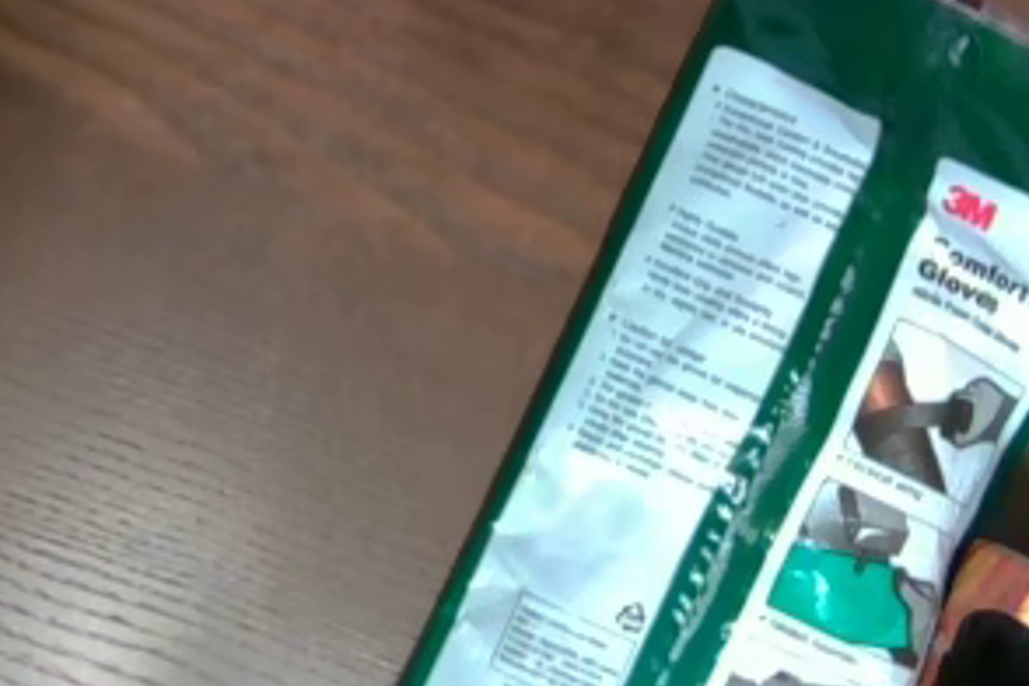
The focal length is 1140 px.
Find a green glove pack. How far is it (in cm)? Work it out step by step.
Position in the image: (897, 176)
Edge pixels: (536, 395), (944, 580)
Apparent size = sqrt((944 - 536)**2 + (580 - 395)**2) = 448 px
Actual size ~ 12.2 cm
Distance = focal length * actual size / apparent size = 1140 * 12.2 / 448 = 31.0 cm
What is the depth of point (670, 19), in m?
0.317
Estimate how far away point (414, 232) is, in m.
0.314
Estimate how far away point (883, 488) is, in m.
0.307
